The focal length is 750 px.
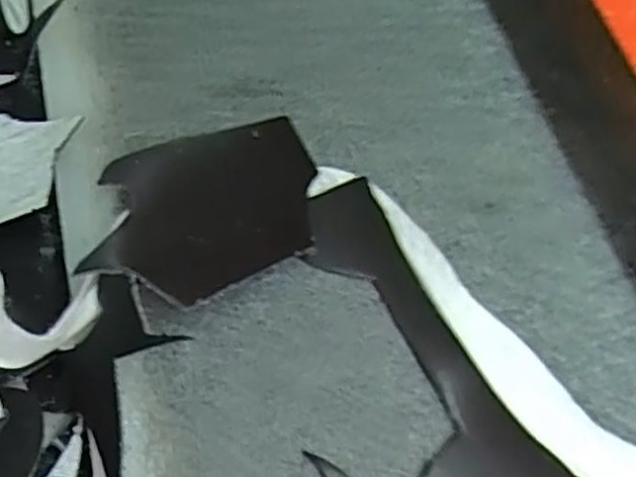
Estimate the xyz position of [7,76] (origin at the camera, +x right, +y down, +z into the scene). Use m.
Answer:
(-0.179, -0.094, 0.422)

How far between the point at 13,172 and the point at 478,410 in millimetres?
250

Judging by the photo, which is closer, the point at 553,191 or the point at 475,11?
the point at 553,191

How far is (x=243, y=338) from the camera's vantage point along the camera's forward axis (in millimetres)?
336

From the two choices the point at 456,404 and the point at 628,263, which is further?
the point at 628,263

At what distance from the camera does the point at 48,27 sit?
1.343 feet

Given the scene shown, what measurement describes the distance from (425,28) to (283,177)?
136 millimetres

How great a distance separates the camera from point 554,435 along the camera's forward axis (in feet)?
1.087

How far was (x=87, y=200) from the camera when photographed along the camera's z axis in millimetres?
356

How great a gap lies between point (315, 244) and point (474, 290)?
0.257 ft

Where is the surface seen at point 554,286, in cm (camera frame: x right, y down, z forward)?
(10.9, 2.4, 37.2)

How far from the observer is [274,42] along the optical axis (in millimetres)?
423

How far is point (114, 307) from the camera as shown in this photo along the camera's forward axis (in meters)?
0.306

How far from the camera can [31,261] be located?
373 mm

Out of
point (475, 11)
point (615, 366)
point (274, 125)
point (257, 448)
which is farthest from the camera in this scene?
point (475, 11)

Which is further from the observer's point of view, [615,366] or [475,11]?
[475,11]

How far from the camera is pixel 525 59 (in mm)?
440

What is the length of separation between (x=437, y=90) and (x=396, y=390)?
0.565 ft

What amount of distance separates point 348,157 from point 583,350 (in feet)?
0.469

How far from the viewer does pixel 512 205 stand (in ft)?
1.291

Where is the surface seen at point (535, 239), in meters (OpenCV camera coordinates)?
(0.104, 0.002, 0.384)

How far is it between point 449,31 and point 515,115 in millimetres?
66

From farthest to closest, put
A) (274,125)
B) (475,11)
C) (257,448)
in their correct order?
(475,11) → (274,125) → (257,448)
